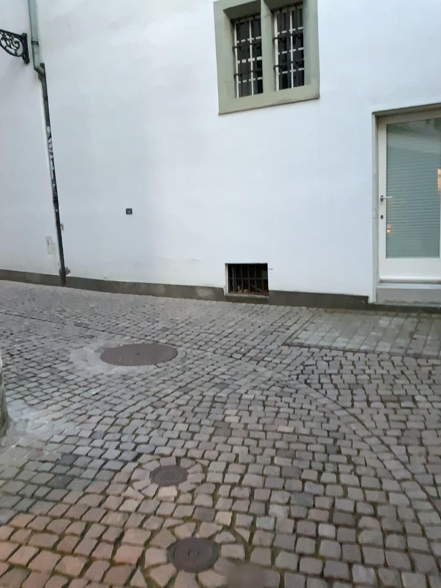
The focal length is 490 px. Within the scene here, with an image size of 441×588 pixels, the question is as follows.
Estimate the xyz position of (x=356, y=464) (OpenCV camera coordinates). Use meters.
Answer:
(0.73, 0.95, 2.63)

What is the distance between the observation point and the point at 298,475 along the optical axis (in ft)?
8.27

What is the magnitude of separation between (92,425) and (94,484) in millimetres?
693

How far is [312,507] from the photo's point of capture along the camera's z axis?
225cm

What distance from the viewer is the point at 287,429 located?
305 centimetres

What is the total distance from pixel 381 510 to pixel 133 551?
112 centimetres

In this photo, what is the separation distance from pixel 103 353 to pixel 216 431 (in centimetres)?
195

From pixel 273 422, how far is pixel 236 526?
1079 millimetres

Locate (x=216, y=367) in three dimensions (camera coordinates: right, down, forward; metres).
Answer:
(-0.03, 0.70, 4.27)

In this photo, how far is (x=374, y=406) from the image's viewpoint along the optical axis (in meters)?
3.33

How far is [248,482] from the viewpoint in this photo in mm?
2459

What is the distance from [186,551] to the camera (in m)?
1.96

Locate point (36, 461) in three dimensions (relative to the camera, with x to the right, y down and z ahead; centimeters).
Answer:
(-100, 95, 267)

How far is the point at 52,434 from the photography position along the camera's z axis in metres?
2.98

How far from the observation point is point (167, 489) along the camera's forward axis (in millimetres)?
2406

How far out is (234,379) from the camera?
3967mm
